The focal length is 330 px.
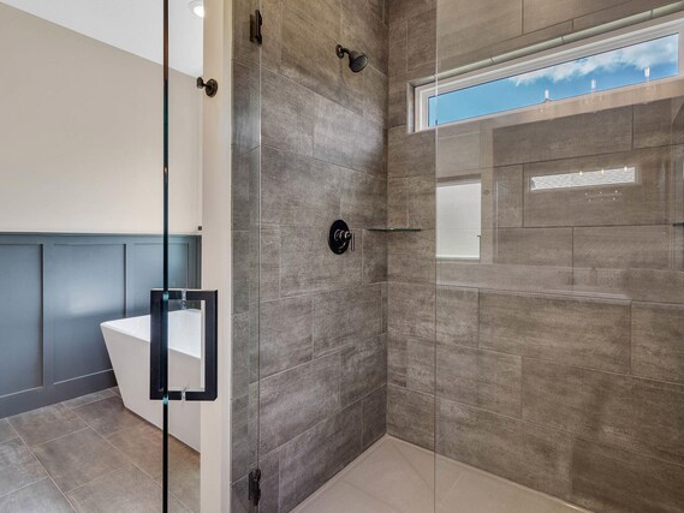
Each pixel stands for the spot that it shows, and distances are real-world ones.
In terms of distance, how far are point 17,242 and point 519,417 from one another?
9.97 feet

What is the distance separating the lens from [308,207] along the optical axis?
4.75 feet

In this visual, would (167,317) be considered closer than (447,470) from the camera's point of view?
Yes

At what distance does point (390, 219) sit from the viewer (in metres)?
1.96

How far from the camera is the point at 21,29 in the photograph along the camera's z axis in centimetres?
209

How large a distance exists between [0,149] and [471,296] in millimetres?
2916

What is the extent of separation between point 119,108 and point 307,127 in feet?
6.05

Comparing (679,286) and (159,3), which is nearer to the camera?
(679,286)

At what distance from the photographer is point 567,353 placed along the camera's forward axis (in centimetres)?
148

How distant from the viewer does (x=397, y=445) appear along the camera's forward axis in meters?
1.90

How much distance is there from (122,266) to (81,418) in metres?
0.99

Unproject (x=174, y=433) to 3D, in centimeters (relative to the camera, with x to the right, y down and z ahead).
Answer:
(-38, 40, 74)

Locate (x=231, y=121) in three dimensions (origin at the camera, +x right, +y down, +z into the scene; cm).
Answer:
(-35, -42, 103)

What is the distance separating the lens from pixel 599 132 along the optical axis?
1.40 m

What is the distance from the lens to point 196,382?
0.73 metres

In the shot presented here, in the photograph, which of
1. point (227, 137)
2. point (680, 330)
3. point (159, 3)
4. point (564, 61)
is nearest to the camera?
point (227, 137)

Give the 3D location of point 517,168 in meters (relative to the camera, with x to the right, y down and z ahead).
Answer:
(0.84, -0.42, 1.58)

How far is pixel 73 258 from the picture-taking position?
225 centimetres

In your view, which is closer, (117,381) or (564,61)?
(564,61)

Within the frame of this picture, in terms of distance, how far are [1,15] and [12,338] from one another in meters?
1.97

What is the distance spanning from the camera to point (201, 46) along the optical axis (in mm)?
1017

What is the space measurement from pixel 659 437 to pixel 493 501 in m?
0.72

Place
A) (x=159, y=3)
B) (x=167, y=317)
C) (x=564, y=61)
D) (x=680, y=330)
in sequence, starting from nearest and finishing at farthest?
(x=167, y=317)
(x=680, y=330)
(x=564, y=61)
(x=159, y=3)
